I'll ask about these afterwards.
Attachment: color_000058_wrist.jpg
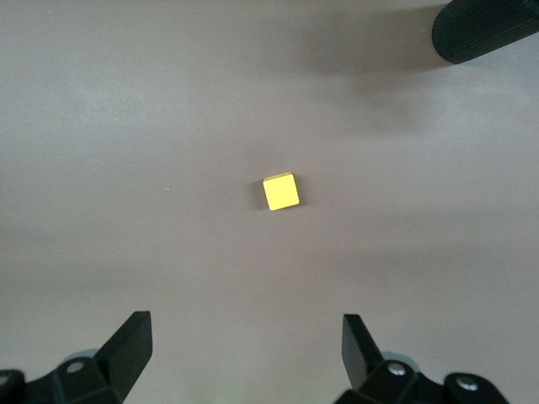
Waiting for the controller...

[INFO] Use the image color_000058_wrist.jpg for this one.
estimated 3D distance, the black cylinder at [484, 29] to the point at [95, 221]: 66.3 cm
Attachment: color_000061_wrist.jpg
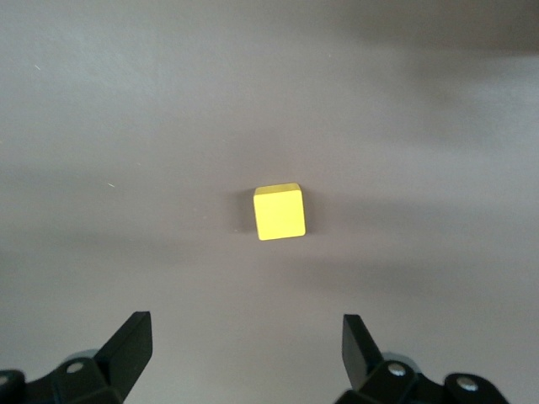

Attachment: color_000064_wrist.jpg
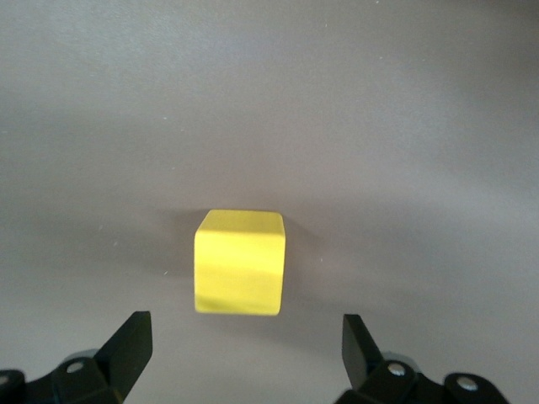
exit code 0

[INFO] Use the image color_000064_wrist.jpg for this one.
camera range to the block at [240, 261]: 17.8 cm
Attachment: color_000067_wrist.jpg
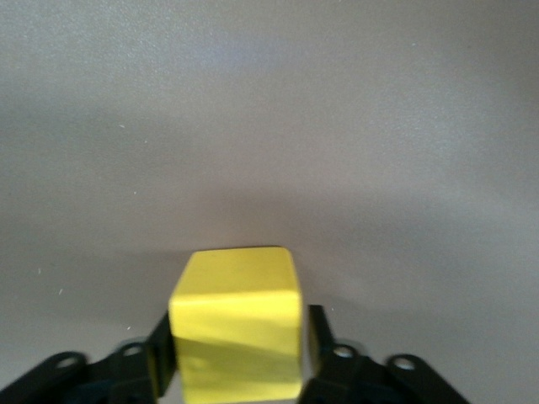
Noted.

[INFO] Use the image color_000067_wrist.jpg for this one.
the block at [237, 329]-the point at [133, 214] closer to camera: the block at [237, 329]
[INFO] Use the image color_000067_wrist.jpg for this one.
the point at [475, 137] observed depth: 15.9 cm
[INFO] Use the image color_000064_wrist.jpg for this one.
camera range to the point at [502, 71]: 20.5 cm
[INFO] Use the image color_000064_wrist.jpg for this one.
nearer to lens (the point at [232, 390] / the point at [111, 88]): the point at [111, 88]
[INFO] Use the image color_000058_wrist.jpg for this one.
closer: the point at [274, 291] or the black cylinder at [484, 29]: the black cylinder at [484, 29]
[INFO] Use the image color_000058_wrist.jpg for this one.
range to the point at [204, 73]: 53.8 cm
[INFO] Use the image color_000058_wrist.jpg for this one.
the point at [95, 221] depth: 58.3 cm
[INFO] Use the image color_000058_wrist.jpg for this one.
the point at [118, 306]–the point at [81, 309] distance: 7.2 cm
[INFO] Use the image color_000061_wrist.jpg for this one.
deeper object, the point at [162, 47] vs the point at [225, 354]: the point at [225, 354]
